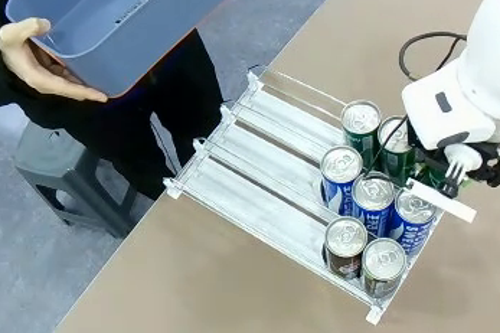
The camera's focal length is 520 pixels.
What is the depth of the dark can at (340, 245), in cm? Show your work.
Physical size ≈ 4.5 cm
Edge pixels: (325, 242), (361, 251)
Size in the image = sqrt((361 - 325)^2 + (251 - 242)^2) = 37 px
Distance from the camera = focal length * physical size / size in the image = 520 * 4.5 / 37 = 63.2 cm
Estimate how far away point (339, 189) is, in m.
0.639
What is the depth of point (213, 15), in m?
2.115
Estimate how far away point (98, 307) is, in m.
0.778
